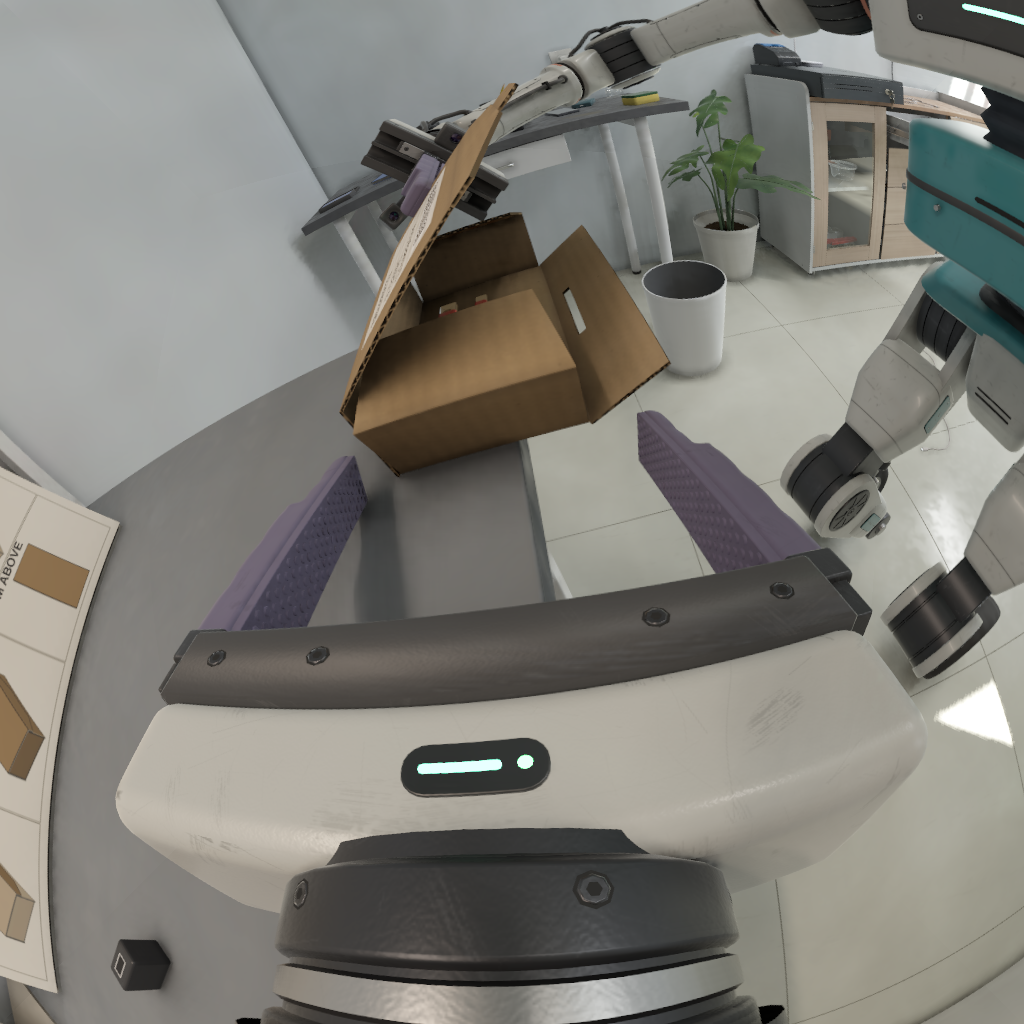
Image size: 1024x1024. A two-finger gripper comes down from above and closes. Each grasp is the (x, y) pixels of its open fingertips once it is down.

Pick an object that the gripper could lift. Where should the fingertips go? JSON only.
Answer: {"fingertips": [[138, 906], [176, 1023]]}

